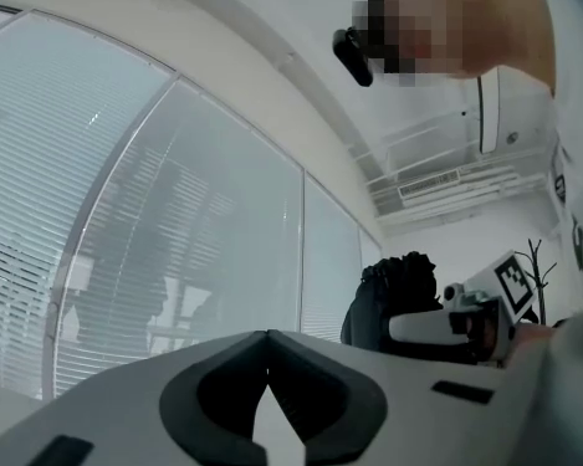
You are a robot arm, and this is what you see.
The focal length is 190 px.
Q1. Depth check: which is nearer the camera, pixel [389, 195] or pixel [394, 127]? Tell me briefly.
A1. Pixel [394, 127], it seems.

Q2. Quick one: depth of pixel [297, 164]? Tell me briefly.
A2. That's 1.46m.

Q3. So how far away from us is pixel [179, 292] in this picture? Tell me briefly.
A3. Roughly 0.58m from the viewpoint.

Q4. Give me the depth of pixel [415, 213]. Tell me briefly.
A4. 2.59m or so.

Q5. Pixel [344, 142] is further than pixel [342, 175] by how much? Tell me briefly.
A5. Approximately 0.35m.

